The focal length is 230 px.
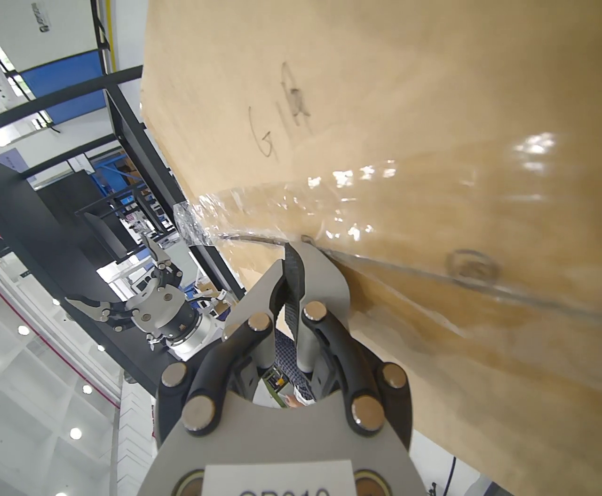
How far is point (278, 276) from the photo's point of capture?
0.109m

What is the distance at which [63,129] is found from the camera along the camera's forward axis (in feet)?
8.968

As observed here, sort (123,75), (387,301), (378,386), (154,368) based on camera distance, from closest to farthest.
(378,386) → (387,301) → (123,75) → (154,368)

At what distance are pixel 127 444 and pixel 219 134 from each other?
199.37 inches

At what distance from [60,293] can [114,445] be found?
4688 mm

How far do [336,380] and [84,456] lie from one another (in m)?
5.016

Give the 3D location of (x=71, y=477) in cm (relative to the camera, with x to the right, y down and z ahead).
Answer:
(-284.2, 291.0, 252.0)

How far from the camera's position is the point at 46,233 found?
0.563 m

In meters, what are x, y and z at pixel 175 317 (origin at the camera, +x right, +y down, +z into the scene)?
(-0.172, 0.099, 0.329)

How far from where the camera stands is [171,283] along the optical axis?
1.091 feet

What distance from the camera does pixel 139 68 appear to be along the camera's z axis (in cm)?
49.7

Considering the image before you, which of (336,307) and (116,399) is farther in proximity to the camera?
(116,399)

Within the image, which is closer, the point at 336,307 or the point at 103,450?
the point at 336,307

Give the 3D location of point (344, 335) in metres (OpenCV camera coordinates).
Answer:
(0.017, 0.029, 0.076)

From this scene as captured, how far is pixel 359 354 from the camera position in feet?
0.232

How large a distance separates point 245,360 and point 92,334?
0.646m

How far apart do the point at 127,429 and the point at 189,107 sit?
519.5 centimetres

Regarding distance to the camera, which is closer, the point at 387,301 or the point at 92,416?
the point at 387,301

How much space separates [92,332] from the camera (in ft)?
1.669

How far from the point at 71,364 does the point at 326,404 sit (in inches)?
217.87

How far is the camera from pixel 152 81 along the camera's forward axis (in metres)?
0.119

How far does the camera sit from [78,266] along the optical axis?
0.627m

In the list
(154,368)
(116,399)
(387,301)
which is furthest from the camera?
(116,399)
